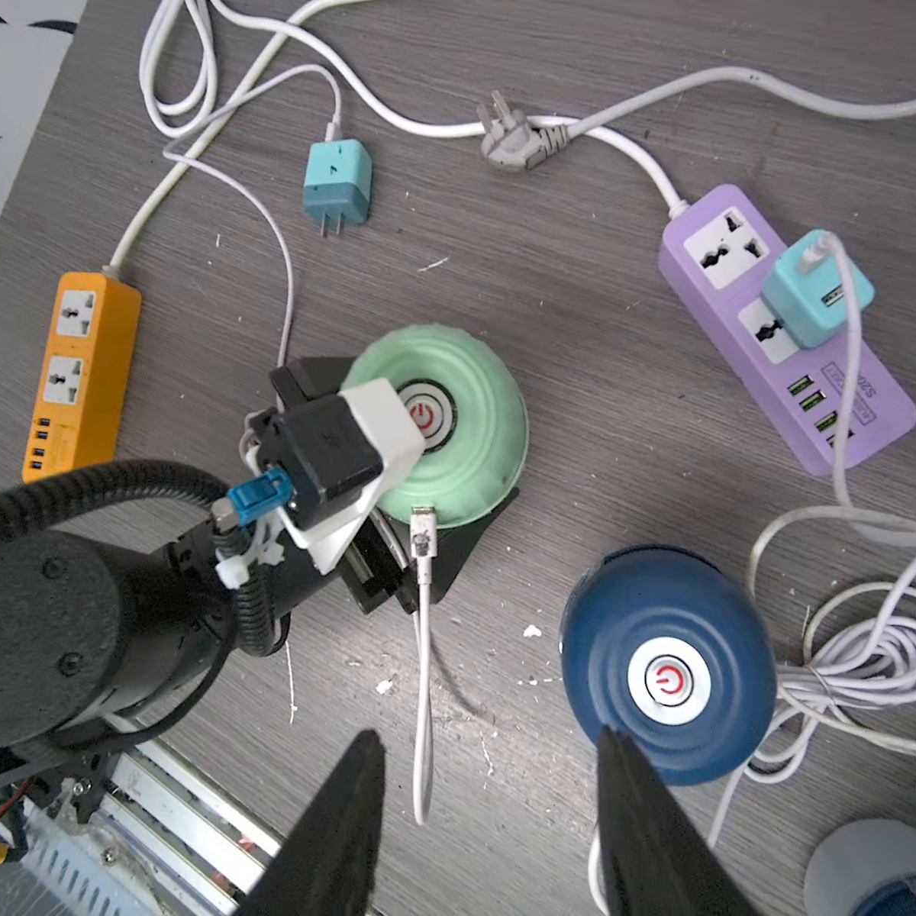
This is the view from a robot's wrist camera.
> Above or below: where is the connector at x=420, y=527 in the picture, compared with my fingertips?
above
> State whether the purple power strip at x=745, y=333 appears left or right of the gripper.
right
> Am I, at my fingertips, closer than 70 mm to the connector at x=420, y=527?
no
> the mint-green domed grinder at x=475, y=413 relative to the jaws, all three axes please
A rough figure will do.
12 mm left / 9 mm up / 138 mm forward
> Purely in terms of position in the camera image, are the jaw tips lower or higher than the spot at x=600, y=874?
higher
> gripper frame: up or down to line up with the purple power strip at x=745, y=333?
up
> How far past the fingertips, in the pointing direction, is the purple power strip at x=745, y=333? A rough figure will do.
roughly 215 mm
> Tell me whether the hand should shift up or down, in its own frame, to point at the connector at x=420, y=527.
down
